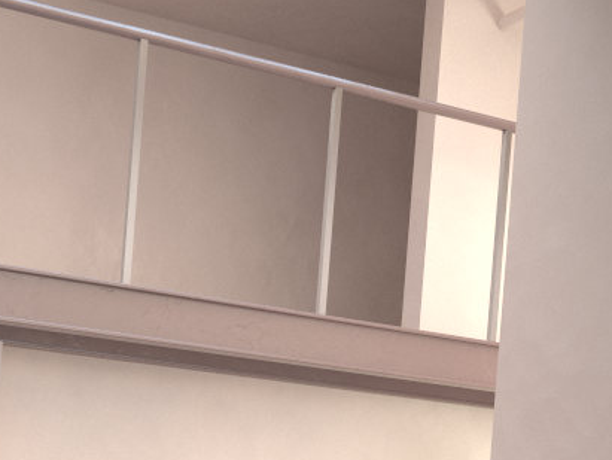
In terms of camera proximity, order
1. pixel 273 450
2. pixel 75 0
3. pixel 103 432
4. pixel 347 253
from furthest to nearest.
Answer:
pixel 347 253 > pixel 75 0 > pixel 273 450 > pixel 103 432

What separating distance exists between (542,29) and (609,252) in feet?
1.19

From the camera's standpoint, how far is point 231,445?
6.08 m

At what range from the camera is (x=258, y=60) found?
18.4 feet

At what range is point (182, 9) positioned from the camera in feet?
26.7

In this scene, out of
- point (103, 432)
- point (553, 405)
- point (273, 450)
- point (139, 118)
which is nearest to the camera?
point (553, 405)

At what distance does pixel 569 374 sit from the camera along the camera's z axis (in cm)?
173

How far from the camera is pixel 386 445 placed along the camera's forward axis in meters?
6.49

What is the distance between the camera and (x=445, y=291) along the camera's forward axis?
6.91m

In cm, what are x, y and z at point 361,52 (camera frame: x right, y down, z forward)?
(33, -103, 866)

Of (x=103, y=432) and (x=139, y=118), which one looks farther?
(x=103, y=432)

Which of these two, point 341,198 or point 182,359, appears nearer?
point 182,359

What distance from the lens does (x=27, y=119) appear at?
778cm

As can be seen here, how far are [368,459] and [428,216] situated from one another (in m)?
1.27

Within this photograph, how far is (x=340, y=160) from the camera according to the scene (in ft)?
28.8

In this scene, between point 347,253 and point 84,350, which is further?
point 347,253

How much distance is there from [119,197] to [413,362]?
109 inches

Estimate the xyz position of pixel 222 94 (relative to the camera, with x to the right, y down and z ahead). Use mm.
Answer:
(-504, -779, 8418)

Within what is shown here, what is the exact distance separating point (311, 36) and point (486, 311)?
2268 millimetres

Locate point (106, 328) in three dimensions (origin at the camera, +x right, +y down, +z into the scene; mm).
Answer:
(-754, 366, 5123)

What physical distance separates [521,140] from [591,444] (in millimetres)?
455

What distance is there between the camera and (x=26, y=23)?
25.8 feet

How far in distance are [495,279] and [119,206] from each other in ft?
8.93
